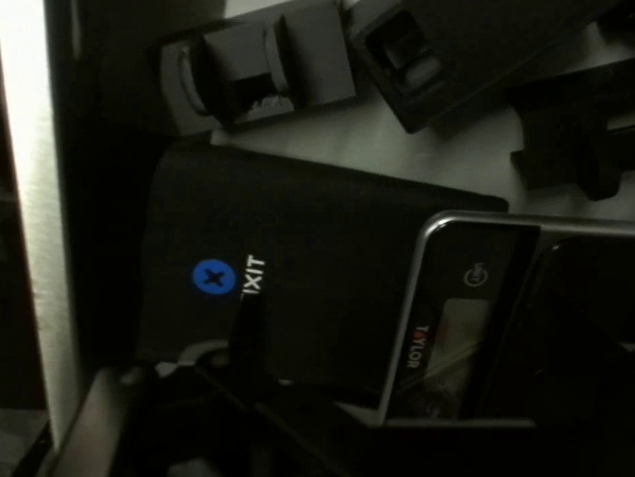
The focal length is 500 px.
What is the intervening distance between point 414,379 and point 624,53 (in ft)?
0.60

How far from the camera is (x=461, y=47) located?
6.46 inches

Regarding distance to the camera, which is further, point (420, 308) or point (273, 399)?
point (420, 308)

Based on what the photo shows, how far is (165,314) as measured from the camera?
25.7 centimetres

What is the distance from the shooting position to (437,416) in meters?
0.29

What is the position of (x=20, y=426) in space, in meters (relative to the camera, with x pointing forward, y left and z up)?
(1.488, 0.900, -0.570)

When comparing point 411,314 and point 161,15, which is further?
point 411,314

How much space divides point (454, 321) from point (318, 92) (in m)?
0.13

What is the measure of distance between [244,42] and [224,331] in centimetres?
14.6

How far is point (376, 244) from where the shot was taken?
23.9cm

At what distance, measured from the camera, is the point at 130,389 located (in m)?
0.10

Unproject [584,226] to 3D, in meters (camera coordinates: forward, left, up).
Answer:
(0.220, -0.117, 0.005)

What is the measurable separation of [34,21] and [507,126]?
18.8 cm

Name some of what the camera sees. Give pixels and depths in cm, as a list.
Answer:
- glossy Taylor scale [460, 320]: 24.9 cm
- flat IFIXIT case [311, 266]: 24.4 cm
- longer black block [475, 56]: 16.5 cm

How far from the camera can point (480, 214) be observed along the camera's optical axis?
8.69 inches

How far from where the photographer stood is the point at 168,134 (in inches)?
9.08

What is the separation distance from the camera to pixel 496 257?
228 mm

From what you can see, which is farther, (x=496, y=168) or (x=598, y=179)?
(x=496, y=168)
